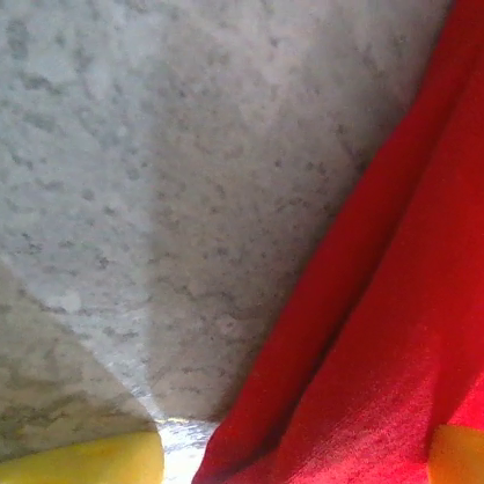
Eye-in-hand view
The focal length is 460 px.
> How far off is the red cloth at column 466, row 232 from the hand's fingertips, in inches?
2.1
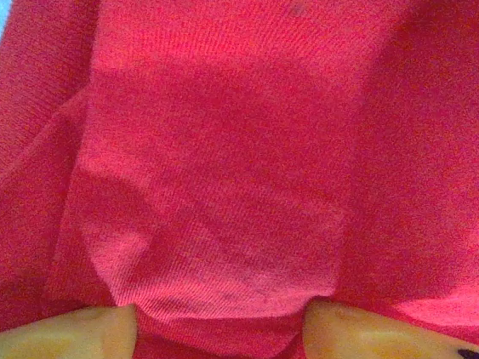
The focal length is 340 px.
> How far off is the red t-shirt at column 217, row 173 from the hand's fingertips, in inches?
1.7
